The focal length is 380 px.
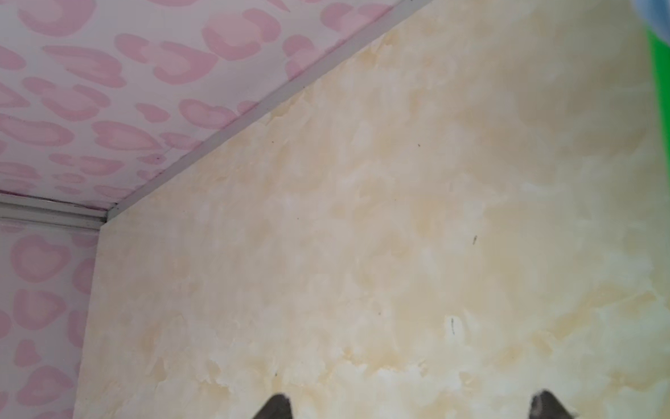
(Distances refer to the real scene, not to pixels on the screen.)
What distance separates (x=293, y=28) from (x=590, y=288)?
1.016 feet

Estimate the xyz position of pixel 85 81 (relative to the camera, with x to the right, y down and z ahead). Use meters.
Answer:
(-0.241, -0.120, 0.432)

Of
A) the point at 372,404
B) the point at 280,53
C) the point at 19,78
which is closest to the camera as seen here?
the point at 372,404

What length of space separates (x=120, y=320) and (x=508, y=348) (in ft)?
1.775

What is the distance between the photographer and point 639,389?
144 millimetres

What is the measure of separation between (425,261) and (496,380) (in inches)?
2.94

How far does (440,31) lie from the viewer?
0.258 metres

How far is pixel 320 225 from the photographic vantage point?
1.037 feet

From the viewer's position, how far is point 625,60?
0.547ft

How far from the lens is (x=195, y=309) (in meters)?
0.439

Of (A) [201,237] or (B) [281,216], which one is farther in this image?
(A) [201,237]

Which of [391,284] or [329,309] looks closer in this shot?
[391,284]

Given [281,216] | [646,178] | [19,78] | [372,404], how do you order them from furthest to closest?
[19,78] → [281,216] → [372,404] → [646,178]

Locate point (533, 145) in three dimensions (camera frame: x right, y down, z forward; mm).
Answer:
(111, -33, 196)

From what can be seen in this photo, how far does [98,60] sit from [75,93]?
6.9 cm

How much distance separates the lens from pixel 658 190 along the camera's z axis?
149mm

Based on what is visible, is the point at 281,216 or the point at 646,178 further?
the point at 281,216

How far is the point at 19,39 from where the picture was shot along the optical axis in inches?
15.05

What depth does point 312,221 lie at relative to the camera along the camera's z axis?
0.324m

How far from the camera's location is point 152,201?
57.7cm

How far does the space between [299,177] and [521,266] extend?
0.210 metres

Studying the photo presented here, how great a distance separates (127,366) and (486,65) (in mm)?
534

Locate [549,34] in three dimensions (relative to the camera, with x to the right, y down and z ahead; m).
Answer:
(0.123, -0.095, 0.199)
